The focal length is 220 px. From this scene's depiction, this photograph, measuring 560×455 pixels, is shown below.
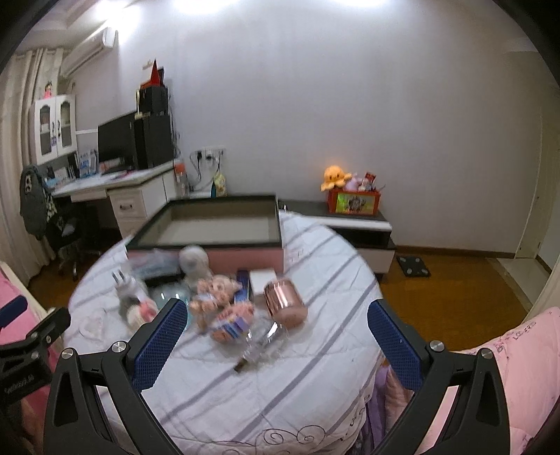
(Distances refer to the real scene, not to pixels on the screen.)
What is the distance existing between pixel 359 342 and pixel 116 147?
6.337ft

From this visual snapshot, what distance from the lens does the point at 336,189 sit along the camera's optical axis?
49.88 inches

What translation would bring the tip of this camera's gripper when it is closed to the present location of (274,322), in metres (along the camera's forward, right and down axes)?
(0.119, -0.003, 0.063)

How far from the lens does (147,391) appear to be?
157 mm

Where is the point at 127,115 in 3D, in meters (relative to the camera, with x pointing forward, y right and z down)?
(1.141, -1.130, -0.944)

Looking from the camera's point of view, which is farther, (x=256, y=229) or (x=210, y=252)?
(x=256, y=229)

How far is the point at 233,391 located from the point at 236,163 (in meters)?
1.474

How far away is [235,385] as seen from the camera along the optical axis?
0.181 meters

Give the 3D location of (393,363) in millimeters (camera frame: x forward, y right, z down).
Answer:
(72, 51, 53)

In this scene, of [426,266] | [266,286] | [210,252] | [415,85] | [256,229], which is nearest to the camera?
[266,286]

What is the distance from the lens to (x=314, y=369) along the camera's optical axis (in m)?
0.199

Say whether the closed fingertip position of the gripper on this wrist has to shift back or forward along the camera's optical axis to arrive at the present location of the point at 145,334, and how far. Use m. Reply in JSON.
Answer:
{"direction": "back", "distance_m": 0.060}

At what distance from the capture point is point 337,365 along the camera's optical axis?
199mm

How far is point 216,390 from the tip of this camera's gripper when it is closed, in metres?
0.139

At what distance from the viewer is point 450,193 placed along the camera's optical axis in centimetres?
133.5

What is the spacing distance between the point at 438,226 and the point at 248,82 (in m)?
1.879

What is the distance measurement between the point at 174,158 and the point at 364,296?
63.82 inches

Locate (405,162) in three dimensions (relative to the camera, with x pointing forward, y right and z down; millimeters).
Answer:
(1302, 948, -564)

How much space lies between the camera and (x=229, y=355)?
0.214 meters

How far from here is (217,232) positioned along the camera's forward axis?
46.1 cm

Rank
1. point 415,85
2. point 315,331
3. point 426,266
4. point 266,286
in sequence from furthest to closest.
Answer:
point 426,266, point 415,85, point 266,286, point 315,331

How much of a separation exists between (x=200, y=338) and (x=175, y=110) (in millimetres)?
1635

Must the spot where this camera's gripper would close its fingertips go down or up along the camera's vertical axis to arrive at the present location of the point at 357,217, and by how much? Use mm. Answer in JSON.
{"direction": "up", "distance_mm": 175}

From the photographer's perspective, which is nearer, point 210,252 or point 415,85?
point 210,252

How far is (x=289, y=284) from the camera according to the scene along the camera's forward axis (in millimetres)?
270

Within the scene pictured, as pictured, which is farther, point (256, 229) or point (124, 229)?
point (124, 229)

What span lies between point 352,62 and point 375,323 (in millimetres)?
1595
